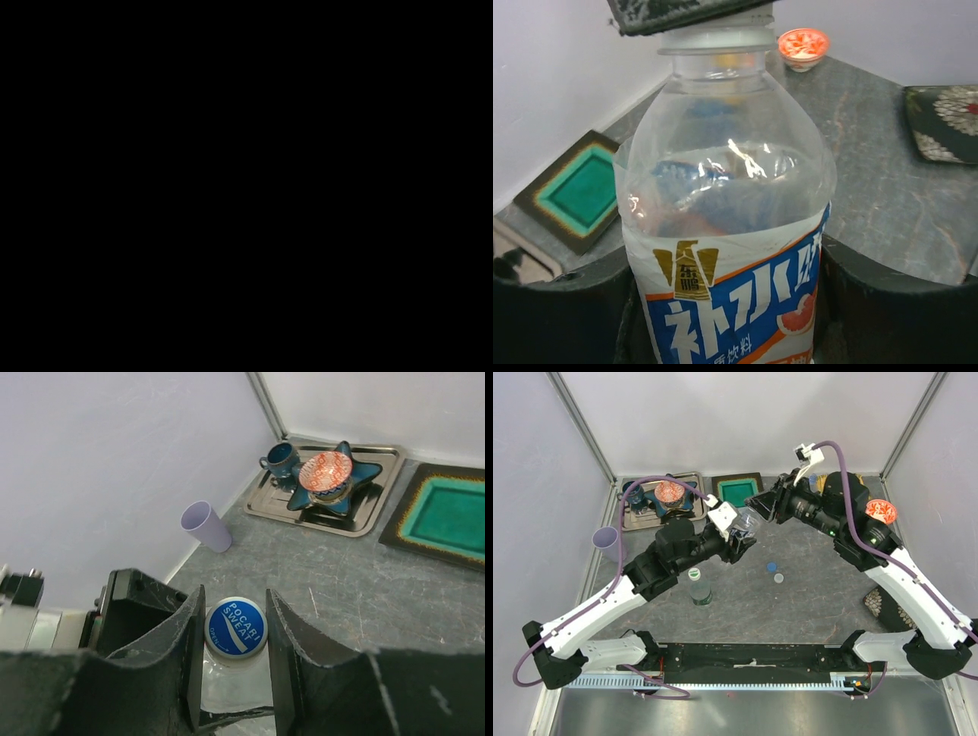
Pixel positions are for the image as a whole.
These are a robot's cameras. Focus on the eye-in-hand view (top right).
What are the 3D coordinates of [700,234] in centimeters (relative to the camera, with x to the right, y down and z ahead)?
(-1.1, 1.4, 8.0)

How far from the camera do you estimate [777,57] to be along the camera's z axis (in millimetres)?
728

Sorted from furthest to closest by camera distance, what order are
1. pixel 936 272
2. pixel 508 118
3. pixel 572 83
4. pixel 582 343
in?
pixel 572 83 → pixel 508 118 → pixel 936 272 → pixel 582 343

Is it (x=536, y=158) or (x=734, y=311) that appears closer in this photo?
(x=734, y=311)

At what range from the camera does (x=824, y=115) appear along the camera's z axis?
620mm

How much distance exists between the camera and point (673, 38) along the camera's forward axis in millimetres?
78

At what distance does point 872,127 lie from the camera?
591 millimetres

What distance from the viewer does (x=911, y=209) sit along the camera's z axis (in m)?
0.49

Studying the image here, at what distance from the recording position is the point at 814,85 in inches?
26.38

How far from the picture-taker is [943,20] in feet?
1.84

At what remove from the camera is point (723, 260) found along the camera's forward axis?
78 millimetres

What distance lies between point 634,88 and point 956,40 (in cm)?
68.7

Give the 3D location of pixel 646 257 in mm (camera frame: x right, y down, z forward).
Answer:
(-25, 20, 80)

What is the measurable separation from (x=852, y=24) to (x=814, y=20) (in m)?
0.10

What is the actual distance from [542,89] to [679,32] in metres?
0.61

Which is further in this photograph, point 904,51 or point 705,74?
point 904,51
